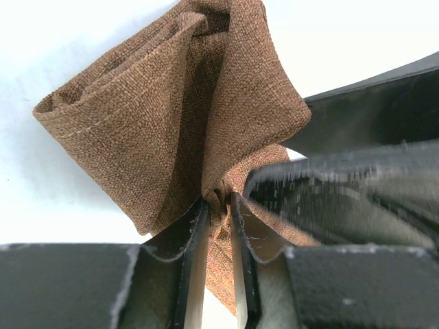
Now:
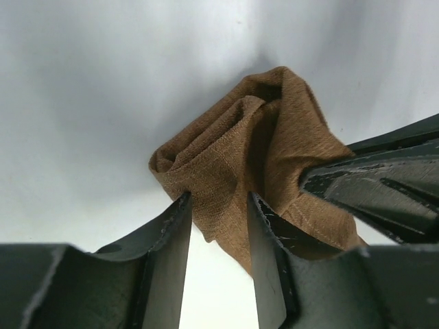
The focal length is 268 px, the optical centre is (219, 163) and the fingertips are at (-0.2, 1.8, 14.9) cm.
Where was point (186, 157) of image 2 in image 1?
[97, 89]
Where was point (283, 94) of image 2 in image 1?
[232, 18]
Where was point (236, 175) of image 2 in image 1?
[175, 129]
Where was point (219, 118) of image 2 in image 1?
[147, 43]
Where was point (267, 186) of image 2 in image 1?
[209, 149]
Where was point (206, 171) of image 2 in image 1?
[130, 113]
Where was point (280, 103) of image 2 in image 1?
[227, 33]
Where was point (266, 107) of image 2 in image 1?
[210, 41]
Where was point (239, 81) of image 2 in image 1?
[178, 3]
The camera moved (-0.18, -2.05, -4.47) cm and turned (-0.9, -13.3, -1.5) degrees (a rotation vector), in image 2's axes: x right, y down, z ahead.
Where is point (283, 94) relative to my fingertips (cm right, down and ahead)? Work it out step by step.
In image 1: (232, 18)
Lens distortion: small
Without the rotation = (232, 18) rotated by (0.9, 13.3, 1.5) degrees = (301, 8)
Parallax in y = 8 − 94 = -86 px
Pixels from centre = 8 − 163 = -155 px
Depth = (focal length × move down − pixels from centre × move ahead) / parallax = (268 × (-2.05) − (-155) × (-4.47)) / (-86) = (-549.4 − 692.85) / (-86) = -1242.25 / (-86) = 14.4 cm
Right of the camera = (x − centre x) × depth / focal length = (283 − 219) × 14.4 / 268 = 3.4 cm
Down from the camera = (y − centre y) × depth / focal length = (94 − 163) × 14.4 / 268 = -3.7 cm
From the fingertips = (right, down, depth) − fingertips = (3.4, -3.7, 14.4) − (-0.2, 1.8, 14.9) = (3.6, -5.5, -0.5) cm
Would the fingertips close on that exact spot? no
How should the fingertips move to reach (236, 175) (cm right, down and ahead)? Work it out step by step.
In image 1: (175, 129)
Lens distortion: small
Without the rotation = (175, 129) rotated by (0.9, 13.3, 1.5) degrees = (239, 125)
Parallax in y = 125 − 175 = -50 px
Pixels from centre = 125 − 163 = -38 px
Depth = (focal length × move down − pixels from centre × move ahead) / parallax = (268 × (-2.05) − (-38) × (-4.47)) / (-50) = (-549.4 − 169.86) / (-50) = -719.26 / (-50) = 14.4 cm
Right of the camera = (x − centre x) × depth / focal length = (236 − 219) × 14.4 / 268 = 0.9 cm
Down from the camera = (y − centre y) × depth / focal length = (175 − 163) × 14.4 / 268 = 0.6 cm
From the fingertips = (right, down, depth) − fingertips = (0.9, 0.6, 14.4) − (-0.2, 1.8, 14.9) = (1.1, -1.2, -0.5) cm
Would the fingertips close on that exact spot? maybe
